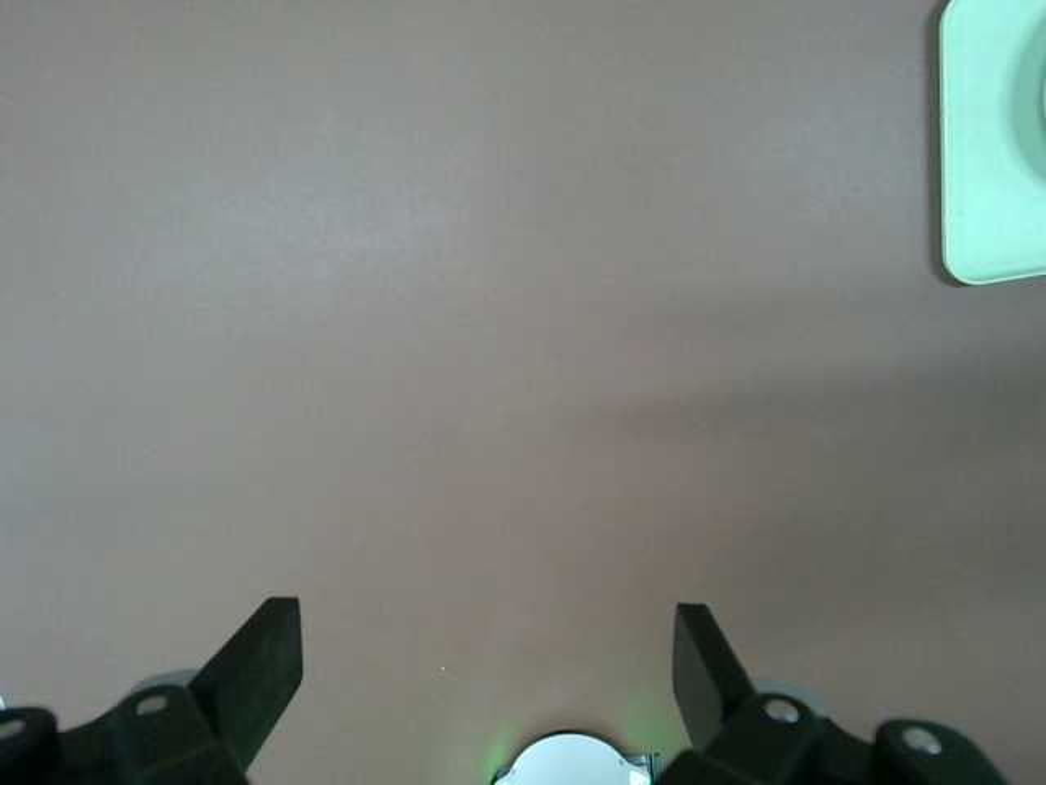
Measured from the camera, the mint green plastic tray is 56.7 cm away.
